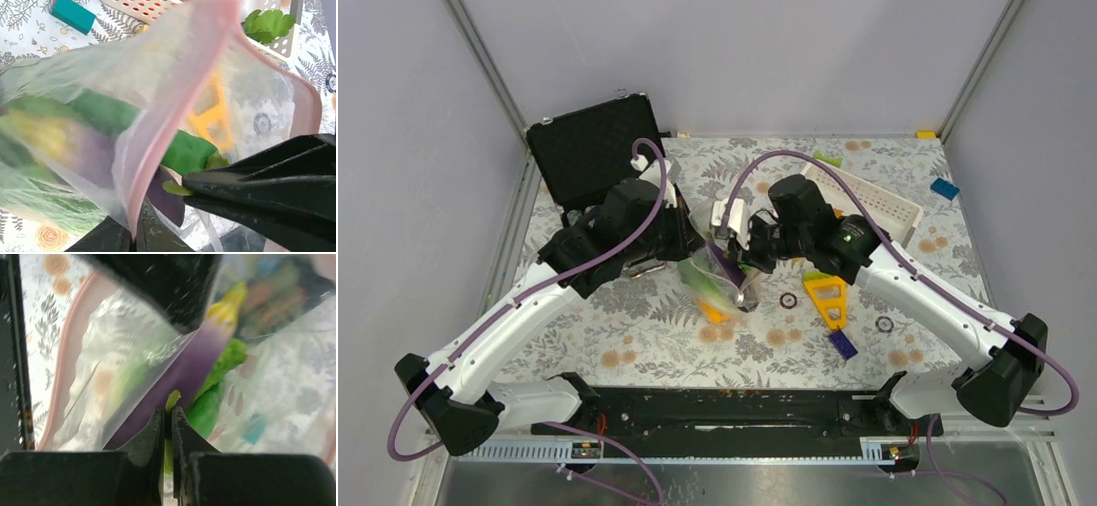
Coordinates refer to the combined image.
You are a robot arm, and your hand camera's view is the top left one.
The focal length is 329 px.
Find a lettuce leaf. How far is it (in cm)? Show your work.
Pixel: (270, 25)
Edge pixels: (248, 15), (286, 35)
Size in the image = √((286 - 248)² + (35 - 15)²) = 43 px
Actual size ≈ 6.5 cm
Depth = focal length × actual size / size in the image = 329 × 6.5 / 43 = 49.7 cm
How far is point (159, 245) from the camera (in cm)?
8.7
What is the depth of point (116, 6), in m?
0.421
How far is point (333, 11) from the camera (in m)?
0.658
